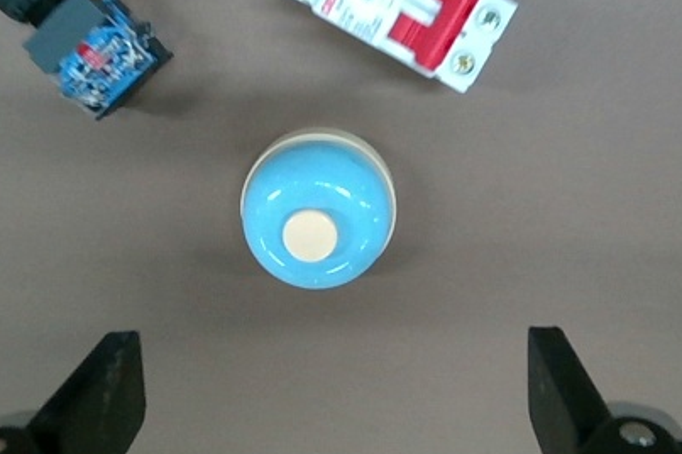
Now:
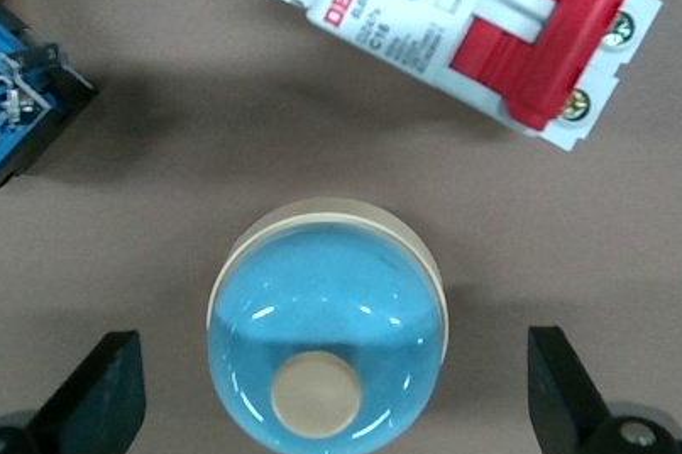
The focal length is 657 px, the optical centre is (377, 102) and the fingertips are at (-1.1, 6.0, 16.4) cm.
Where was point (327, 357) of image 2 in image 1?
[317, 214]
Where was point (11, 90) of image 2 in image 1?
[130, 49]
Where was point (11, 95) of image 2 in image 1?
[130, 52]
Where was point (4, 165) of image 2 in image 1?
[123, 95]
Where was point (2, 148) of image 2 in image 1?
[123, 84]
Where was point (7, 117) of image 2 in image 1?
[127, 65]
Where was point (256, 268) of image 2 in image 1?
[274, 165]
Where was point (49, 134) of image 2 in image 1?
[146, 78]
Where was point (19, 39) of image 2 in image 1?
[128, 18]
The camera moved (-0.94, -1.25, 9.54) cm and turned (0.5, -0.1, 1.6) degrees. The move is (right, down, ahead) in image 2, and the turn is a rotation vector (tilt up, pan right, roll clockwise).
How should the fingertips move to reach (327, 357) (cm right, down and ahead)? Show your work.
Same point in image 1: (317, 214)
Lens distortion: small
With the camera's turn undone = (317, 214) rotated by (-0.5, 0.1, -1.6) degrees = (321, 222)
Disparity in y = 222 - 357 = -135 px
Pixels from centre = 222 - 102 = 120 px
Depth = (focal length × move down - pixels from centre × move ahead) / disparity = (657 × (-1.25) - 120 × 9.54) / (-135) = (-821.25 - 1144.8) / (-135) = -1966.05 / (-135) = 14.6 cm
Right of the camera = (x - centre x) × depth / focal length = (327 - 377) × 14.6 / 657 = -1.1 cm
Down from the camera = (y - centre y) × depth / focal length = (357 - 102) × 14.6 / 657 = 5.7 cm
From the fingertips = (right, down, depth) - fingertips = (-1.1, 5.7, 14.6) - (-1.1, 6.0, 16.4) = (0.0, -0.3, -1.8) cm
If I closed now, would that point be between the fingertips? yes
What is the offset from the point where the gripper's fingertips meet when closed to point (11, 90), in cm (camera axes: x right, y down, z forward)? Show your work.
Same point in image 1: (130, 49)
Lens distortion: small
With the camera's turn undone = (130, 49) rotated by (-0.5, 0.1, -1.6) degrees = (130, 62)
Disparity in x = 130 - 11 = 119 px
Pixels from centre = 130 - 377 = -247 px
Depth = (focal length × move right - pixels from centre × move ahead) / disparity = (657 × (-0.94) - (-247) × 9.54) / 119 = (-617.58 - (-2356.38)) / 119 = 1738.8 / 119 = 14.6 cm
Right of the camera = (x - centre x) × depth / focal length = (11 - 377) × 14.6 / 657 = -8.1 cm
Down from the camera = (y - centre y) × depth / focal length = (90 - 102) × 14.6 / 657 = -0.3 cm
From the fingertips = (right, down, depth) - fingertips = (-8.1, -0.3, 14.6) - (-1.1, 6.0, 16.4) = (-7.0, -6.3, -1.8) cm
If I closed now, would that point be between the fingertips? no
